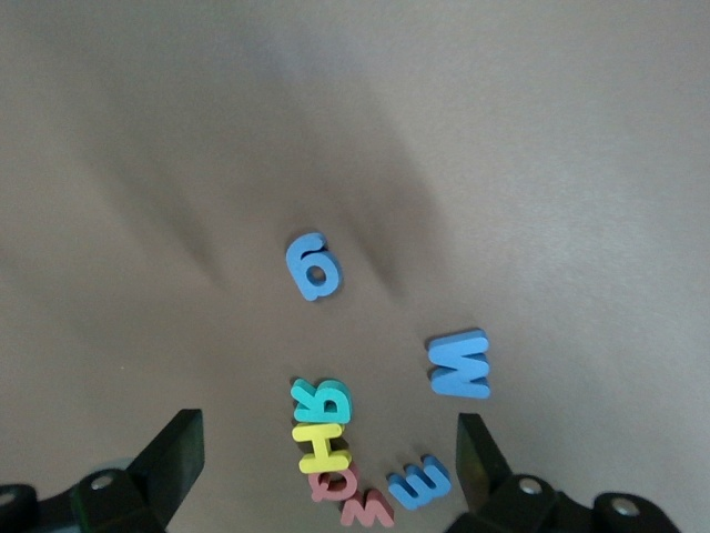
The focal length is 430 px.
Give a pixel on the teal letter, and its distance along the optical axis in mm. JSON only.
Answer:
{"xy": [321, 402], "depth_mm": 251}

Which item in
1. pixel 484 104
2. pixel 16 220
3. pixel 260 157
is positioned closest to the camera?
pixel 484 104

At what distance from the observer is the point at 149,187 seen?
22.5 cm

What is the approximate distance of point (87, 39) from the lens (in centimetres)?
20.2

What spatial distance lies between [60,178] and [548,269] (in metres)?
0.260

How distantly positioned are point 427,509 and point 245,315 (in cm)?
17.3

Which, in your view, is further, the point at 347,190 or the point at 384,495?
the point at 384,495

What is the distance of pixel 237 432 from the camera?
0.908ft

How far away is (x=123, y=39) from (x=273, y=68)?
0.073 meters

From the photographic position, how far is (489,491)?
0.114 metres

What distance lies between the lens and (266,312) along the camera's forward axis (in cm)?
24.3

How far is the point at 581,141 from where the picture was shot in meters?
0.190

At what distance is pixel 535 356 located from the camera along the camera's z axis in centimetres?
23.0

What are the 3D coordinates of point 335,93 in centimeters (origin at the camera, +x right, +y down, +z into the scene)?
(-1.0, -8.1, 19.7)

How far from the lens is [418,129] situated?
0.648 feet

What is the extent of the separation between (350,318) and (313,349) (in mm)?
30

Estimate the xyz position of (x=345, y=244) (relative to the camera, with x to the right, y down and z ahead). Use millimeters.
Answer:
(-7, -14, 222)

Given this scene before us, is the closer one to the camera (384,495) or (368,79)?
(368,79)
